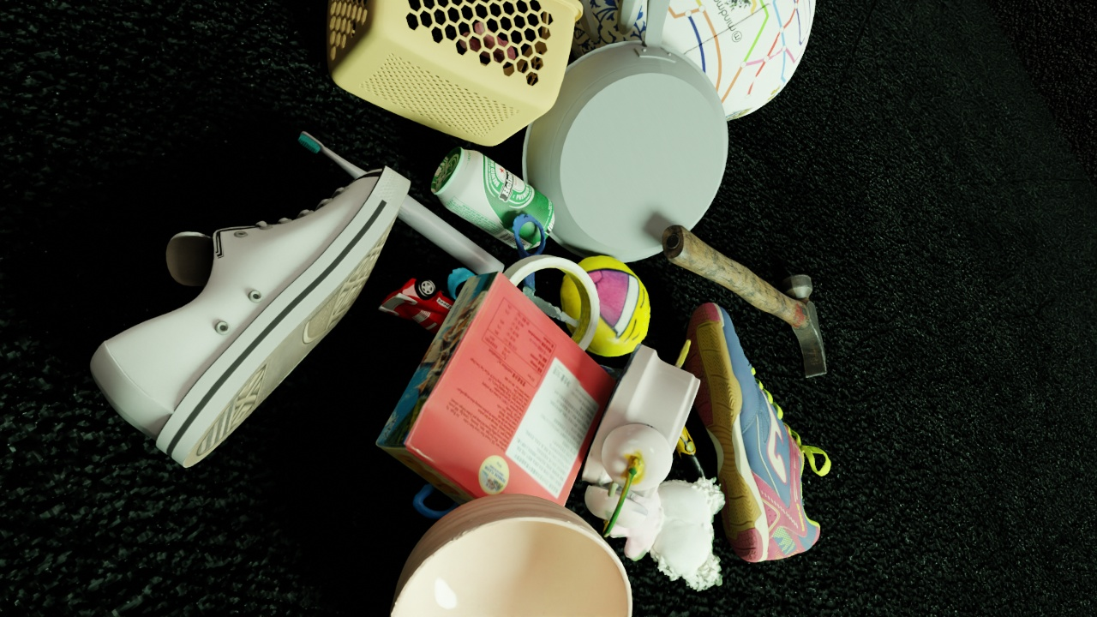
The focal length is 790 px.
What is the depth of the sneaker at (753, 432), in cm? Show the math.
Opposite edges: (710, 302), (774, 560)
Real size parallel to the image plane ≈ 25.2 cm
Size in pixels = sqrt((774 - 710)^2 + (560 - 302)^2) = 266 px
Depth = focal length * real size / size in pixels = 790 * 25.2 / 266 = 74.8 cm
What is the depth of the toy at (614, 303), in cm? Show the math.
Opposite edges: (607, 255), (607, 357)
Real size parallel to the image plane ≈ 9.1 cm
Size in pixels = 357 - 255 = 102 px
Depth = focal length * real size / size in pixels = 790 * 9.1 / 102 = 70.5 cm
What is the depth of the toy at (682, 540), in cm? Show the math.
Opposite edges: (701, 476), (698, 591)
Real size parallel to the image plane ≈ 9.6 cm
Size in pixels = sqrt((701 - 698)^2 + (591 - 476)^2) = 115 px
Depth = focal length * real size / size in pixels = 790 * 9.6 / 115 = 65.9 cm
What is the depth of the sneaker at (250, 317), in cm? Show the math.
Opposite edges: (390, 169), (141, 432)
Real size parallel to the image plane ≈ 22.7 cm
Size in pixels = sqrt((390 - 141)^2 + (432 - 169)^2) = 362 px
Depth = focal length * real size / size in pixels = 790 * 22.7 / 362 = 49.5 cm
